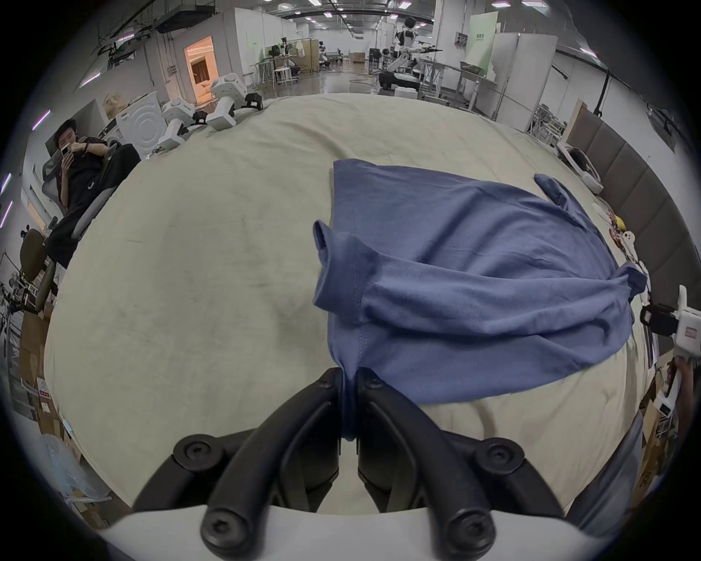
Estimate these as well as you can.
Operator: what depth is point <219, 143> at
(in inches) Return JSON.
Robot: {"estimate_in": 14.1}
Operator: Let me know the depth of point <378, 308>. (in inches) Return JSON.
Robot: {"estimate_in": 5.5}
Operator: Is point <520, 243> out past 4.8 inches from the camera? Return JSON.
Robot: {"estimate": true}
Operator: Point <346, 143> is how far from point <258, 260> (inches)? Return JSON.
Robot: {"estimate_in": 10.5}
